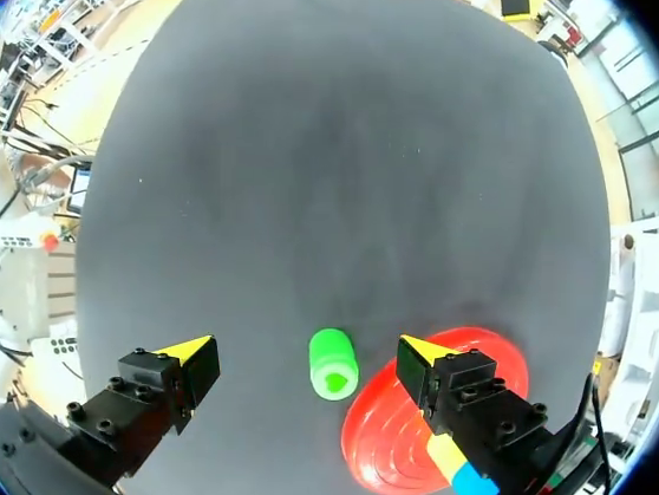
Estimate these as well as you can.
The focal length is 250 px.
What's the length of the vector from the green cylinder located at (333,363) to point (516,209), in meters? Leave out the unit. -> 0.185
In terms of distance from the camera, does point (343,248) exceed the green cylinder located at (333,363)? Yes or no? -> Yes.
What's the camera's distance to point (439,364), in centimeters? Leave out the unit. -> 6.9
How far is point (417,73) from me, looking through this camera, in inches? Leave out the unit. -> 6.7
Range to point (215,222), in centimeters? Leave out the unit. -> 15.9
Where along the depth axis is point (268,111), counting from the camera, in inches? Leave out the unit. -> 6.5
